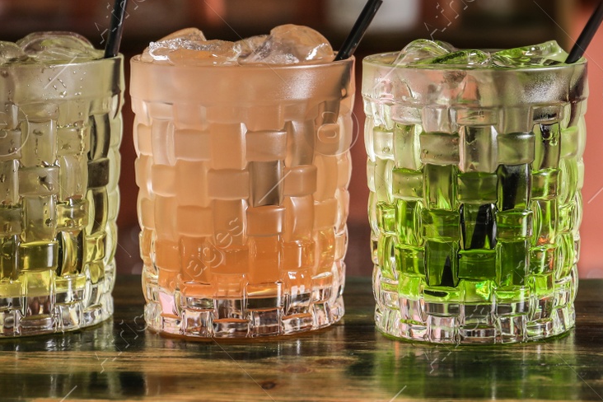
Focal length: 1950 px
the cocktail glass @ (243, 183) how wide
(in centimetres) 7.9 cm
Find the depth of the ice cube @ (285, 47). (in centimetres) 76.3 cm
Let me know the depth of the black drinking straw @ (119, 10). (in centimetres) 74.6 cm
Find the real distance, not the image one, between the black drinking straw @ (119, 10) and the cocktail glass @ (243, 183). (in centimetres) 8.2 cm
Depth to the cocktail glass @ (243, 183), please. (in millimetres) 734 mm
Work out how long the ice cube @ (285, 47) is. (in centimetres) 3.7 cm
